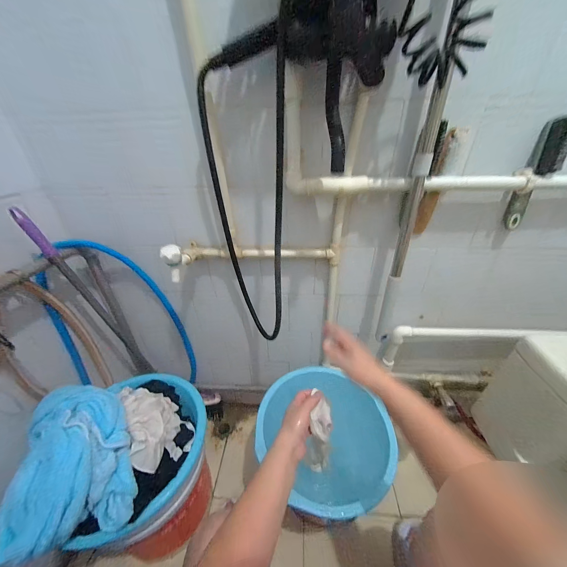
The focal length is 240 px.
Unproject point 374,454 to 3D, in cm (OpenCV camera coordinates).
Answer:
(21.8, 41.0, 57.2)

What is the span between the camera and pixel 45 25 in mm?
509

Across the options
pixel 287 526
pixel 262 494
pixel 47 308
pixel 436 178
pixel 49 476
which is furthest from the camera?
pixel 287 526

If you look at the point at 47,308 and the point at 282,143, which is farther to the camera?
the point at 47,308

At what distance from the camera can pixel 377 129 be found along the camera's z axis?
0.474m

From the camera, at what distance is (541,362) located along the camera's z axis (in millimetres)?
455

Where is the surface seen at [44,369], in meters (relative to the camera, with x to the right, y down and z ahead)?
(-0.602, 0.217, 0.600)

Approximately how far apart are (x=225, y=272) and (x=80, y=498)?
1.655ft

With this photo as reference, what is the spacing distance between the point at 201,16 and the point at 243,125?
161 millimetres

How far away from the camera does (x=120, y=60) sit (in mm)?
582

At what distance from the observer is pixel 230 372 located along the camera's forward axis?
0.920 m

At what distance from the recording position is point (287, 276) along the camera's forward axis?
2.218 feet

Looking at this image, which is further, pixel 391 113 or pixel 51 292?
pixel 51 292

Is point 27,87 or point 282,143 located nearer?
point 282,143

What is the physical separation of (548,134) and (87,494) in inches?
40.86

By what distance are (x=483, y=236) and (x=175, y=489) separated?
35.55 inches

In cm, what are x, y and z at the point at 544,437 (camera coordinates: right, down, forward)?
(50.6, 29.9, 46.3)

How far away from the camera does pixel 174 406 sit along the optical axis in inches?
23.70

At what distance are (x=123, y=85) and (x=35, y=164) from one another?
285mm

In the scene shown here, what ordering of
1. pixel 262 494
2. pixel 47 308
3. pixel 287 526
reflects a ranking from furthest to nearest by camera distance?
pixel 287 526 → pixel 47 308 → pixel 262 494

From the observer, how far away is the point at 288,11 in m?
0.355

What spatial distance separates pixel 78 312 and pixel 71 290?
0.065 meters

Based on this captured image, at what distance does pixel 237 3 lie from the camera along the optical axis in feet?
1.320
